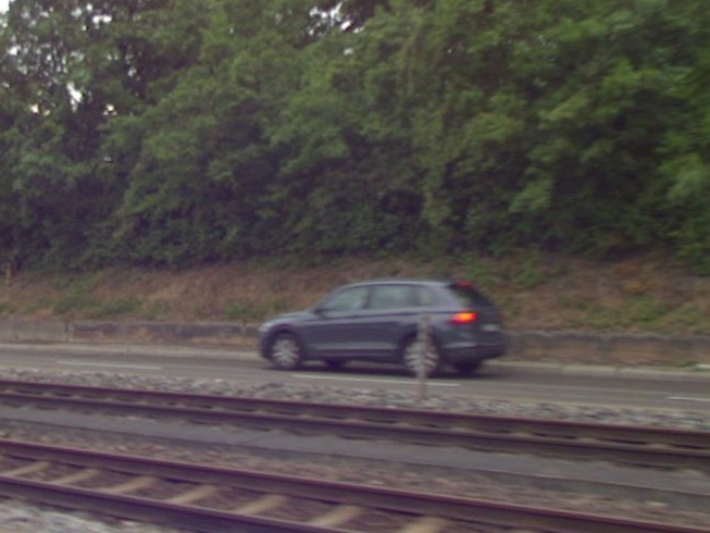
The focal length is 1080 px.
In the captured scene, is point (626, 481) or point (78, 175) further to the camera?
point (78, 175)

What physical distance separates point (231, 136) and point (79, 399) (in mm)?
15105

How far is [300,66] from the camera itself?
2642 cm

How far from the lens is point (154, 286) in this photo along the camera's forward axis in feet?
91.7

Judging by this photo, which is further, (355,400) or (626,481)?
(355,400)

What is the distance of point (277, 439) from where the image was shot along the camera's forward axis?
1013 cm

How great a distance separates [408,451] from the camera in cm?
947

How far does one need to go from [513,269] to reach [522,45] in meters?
4.24

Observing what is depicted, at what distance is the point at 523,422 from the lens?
11884mm

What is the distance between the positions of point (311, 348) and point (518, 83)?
9.95 meters

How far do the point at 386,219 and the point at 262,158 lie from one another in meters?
3.83

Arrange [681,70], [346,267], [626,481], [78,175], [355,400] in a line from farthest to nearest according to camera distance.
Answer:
[78,175], [346,267], [681,70], [355,400], [626,481]

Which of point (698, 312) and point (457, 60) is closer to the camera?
point (698, 312)

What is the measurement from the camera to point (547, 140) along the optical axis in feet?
73.2

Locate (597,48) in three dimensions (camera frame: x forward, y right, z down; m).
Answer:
(21.11, 4.15, -3.79)

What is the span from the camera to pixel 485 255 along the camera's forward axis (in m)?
23.7

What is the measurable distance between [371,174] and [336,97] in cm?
192

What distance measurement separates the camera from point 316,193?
82.0 ft

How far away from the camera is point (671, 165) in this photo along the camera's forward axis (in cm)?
2040

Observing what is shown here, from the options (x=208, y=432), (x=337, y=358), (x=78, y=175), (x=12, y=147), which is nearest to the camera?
(x=208, y=432)

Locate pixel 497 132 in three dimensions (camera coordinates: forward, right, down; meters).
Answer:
(21.68, 2.55, -2.45)

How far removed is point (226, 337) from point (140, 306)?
11.2 feet

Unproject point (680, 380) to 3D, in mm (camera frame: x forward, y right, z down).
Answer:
(18815, 4933, 1750)
